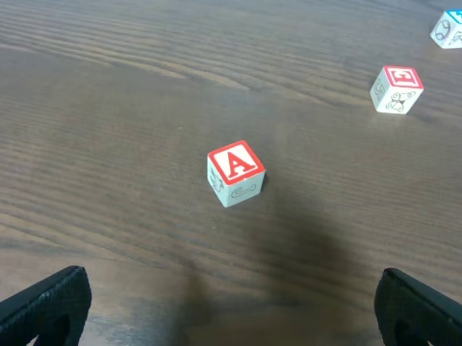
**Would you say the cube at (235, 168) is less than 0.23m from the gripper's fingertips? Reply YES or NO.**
YES.

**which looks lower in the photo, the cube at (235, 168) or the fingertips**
The fingertips.

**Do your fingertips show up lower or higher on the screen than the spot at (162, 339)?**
Higher.

